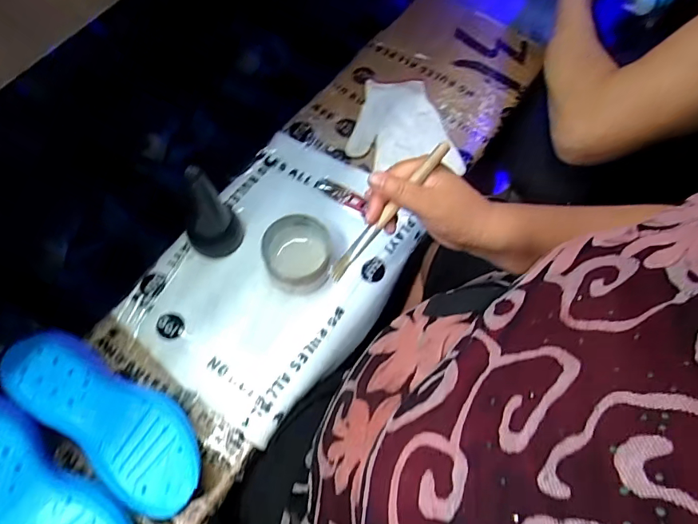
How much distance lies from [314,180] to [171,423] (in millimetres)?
355

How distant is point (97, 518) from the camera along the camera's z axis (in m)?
0.451

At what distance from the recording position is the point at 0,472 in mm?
443

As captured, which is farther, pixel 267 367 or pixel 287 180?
pixel 287 180

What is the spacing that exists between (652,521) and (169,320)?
518 mm

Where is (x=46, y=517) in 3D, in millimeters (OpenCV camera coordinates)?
(-279, 236, 442)

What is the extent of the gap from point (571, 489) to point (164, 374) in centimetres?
47.3

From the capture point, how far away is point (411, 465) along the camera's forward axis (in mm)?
247

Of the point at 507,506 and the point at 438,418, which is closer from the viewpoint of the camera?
the point at 507,506

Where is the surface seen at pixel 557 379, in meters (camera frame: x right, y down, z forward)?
(0.102, 0.057, 0.233)

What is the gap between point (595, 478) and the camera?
184mm

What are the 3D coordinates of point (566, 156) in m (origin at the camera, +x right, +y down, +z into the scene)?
(0.273, -0.132, 0.600)

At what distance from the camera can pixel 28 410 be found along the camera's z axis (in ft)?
1.576

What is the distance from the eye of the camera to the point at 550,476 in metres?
0.193

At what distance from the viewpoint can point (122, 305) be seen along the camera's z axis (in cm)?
57.8

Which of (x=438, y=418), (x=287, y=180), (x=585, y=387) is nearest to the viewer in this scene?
(x=585, y=387)

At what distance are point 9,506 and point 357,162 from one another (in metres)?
0.543

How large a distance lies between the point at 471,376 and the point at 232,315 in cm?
37.6

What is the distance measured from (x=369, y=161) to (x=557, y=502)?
555 millimetres

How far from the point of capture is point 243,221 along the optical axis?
0.628 meters

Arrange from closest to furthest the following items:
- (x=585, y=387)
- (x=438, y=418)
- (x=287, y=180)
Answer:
1. (x=585, y=387)
2. (x=438, y=418)
3. (x=287, y=180)

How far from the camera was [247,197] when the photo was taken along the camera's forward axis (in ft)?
2.115

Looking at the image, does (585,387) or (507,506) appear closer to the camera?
(507,506)
